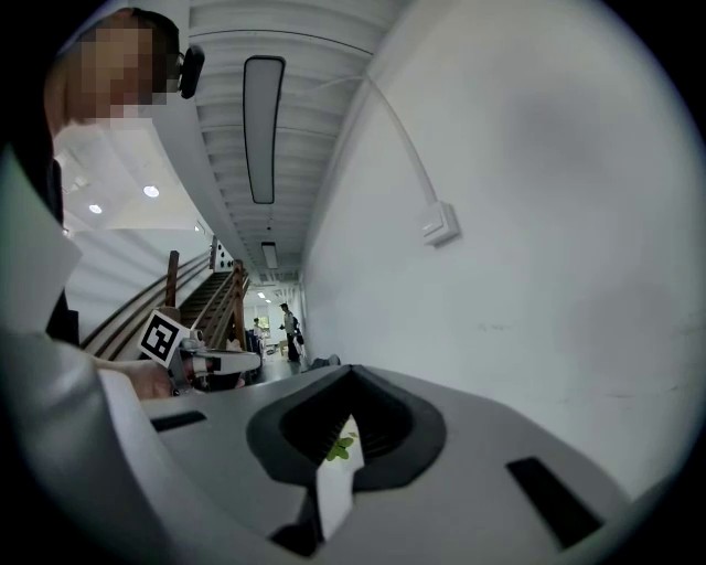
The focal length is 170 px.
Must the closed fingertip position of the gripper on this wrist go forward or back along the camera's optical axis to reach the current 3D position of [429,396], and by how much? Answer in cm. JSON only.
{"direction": "back", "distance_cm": 3.9}

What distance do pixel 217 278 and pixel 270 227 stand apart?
291.3 centimetres

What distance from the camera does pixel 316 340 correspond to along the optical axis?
7.985ft

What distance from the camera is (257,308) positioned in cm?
554.4

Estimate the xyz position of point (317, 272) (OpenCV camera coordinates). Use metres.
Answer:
(-0.462, -0.119, 2.005)

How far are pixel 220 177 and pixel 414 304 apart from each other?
2.12 meters

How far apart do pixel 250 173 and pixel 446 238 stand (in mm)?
1406

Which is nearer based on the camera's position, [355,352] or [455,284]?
[455,284]

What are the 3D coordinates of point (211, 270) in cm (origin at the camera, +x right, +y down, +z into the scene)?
(-437.7, -33.1, 414.1)

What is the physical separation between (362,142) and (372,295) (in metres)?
0.84

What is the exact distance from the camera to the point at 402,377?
9.0 cm

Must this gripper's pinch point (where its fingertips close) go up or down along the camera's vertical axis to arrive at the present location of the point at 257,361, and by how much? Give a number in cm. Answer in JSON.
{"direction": "down", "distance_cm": 7.5}

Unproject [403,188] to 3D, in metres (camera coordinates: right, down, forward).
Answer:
(0.170, -0.329, 0.527)

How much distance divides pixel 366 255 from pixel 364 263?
0.05 metres

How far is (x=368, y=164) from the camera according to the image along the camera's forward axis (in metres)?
0.73

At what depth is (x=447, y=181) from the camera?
365mm

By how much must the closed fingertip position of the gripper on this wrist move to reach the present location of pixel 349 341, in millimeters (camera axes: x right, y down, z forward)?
(-32, 356, 990)

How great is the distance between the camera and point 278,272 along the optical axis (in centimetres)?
420.1

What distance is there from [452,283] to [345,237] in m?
0.79

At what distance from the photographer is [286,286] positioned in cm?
494.1

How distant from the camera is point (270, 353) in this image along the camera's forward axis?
524.2 cm

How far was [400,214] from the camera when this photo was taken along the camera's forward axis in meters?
0.55

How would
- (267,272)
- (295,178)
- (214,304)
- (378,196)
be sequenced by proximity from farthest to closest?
(267,272) → (214,304) → (295,178) → (378,196)

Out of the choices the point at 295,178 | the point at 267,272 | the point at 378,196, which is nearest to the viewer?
the point at 378,196

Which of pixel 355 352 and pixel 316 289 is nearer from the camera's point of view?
pixel 355 352

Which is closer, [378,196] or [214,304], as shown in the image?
[378,196]

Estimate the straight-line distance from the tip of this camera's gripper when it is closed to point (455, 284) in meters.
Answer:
0.38
